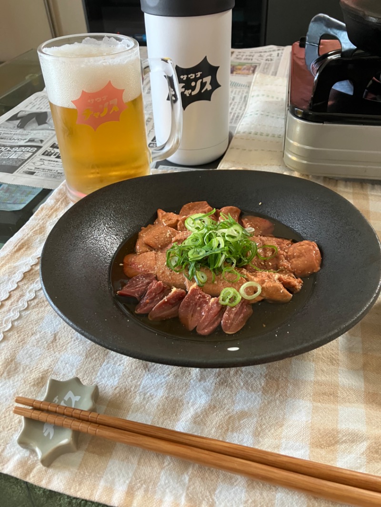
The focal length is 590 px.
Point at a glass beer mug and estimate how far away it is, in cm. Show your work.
Pixel: (104, 108)
Endpoints: (89, 33), (118, 181)
Size in the image = √((118 − 89)² + (181 − 33)²) = 151 px
Real size ≈ 12.2 cm
Distance = focal length × real size / size in the image = 590 × 12.2 / 151 = 47.7 cm
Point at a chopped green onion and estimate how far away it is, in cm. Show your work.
Pixel: (214, 248)
Endpoints: (167, 253), (275, 246)
Size in the image = √((275 − 167)² + (253 − 246)²) = 108 px
Real size ≈ 7.8 cm
Distance = focal length × real size / size in the image = 590 × 7.8 / 108 = 42.6 cm
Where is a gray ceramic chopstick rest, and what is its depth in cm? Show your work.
Pixel: (52, 433)
Endpoints: (37, 455), (81, 383)
Size in the image = √((81 − 37)² + (455 − 383)²) = 84 px
Real size ≈ 5.0 cm
Distance = focal length × real size / size in the image = 590 × 5.0 / 84 = 35.1 cm
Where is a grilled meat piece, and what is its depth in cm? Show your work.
Pixel: (193, 307)
Endpoints: (186, 328), (199, 287)
Size in the image = √((199 − 186)² + (328 − 287)²) = 43 px
Real size ≈ 2.8 cm
Distance = focal length × real size / size in the image = 590 × 2.8 / 43 = 38.4 cm
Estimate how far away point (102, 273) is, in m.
0.42
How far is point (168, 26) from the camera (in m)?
0.50
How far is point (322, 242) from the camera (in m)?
0.44
